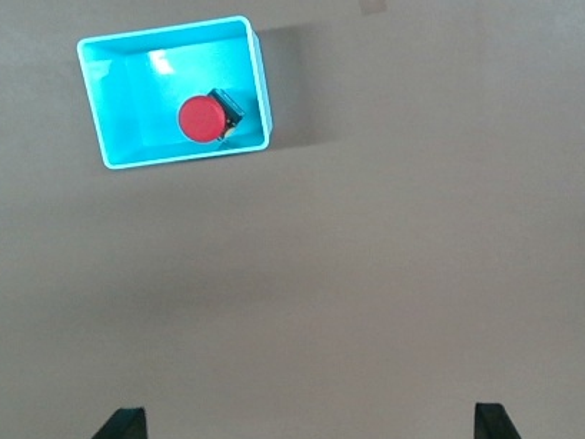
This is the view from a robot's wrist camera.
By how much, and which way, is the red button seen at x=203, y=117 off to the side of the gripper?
10.9 centimeters left
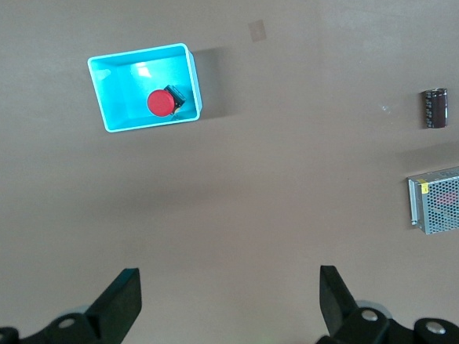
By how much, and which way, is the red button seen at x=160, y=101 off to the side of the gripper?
11.9 centimeters left
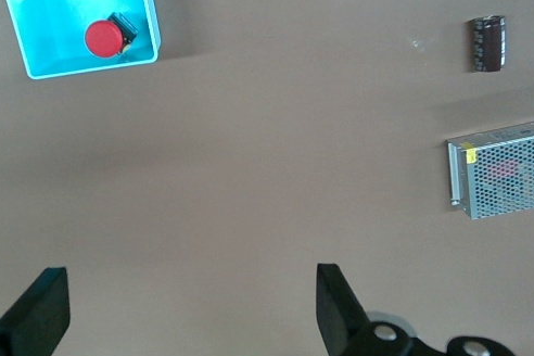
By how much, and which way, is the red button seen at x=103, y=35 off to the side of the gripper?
11.0 centimeters left
